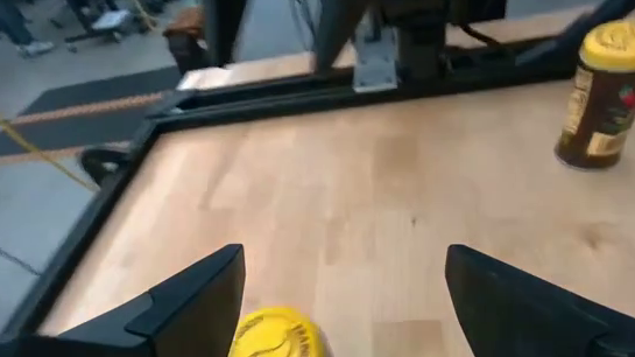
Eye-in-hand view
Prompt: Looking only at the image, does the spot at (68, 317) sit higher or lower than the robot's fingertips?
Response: Lower

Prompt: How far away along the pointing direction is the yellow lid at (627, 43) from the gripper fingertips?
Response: 17.8 cm

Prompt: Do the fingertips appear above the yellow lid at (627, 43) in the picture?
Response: No

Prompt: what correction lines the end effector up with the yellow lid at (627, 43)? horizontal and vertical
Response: Right by 20.2 cm, up by 6.8 cm

